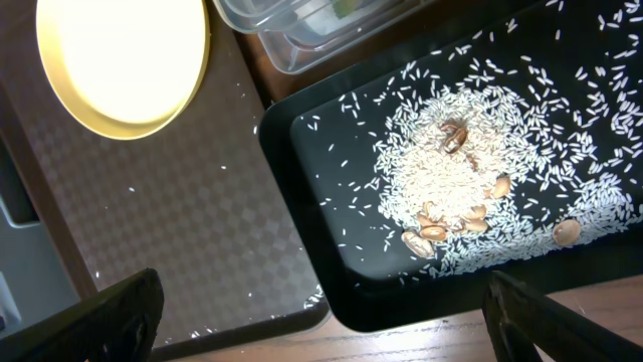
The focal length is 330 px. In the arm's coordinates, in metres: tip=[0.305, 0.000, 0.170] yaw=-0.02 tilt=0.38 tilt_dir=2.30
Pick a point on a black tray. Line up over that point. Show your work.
Black tray: at (378, 306)
Going straight down, the gripper lands at: (378, 191)
Offset right in the image ≈ 0.005 m
Offset up in the image ≈ -0.097 m
Image right, in the arm's axes = (cos(yaw), sin(yaw)) = (cos(-0.02), sin(-0.02)) = (1.000, -0.020)
Image up, in the arm's axes = (-sin(yaw), cos(yaw)) = (0.020, 1.000)
Move = offset right * image right + offset up * image up = 0.005 * (1.000, -0.020) + (-0.097) * (0.020, 1.000) = (0.003, -0.097) m
New position = tip + move = (0.305, 0.000) + (0.003, -0.097) = (0.308, -0.097) m
Distance to move = sqrt(0.003^2 + (-0.097)^2) = 0.097 m
Already lined up (within 0.02 m)? 0.097 >= 0.02, so no
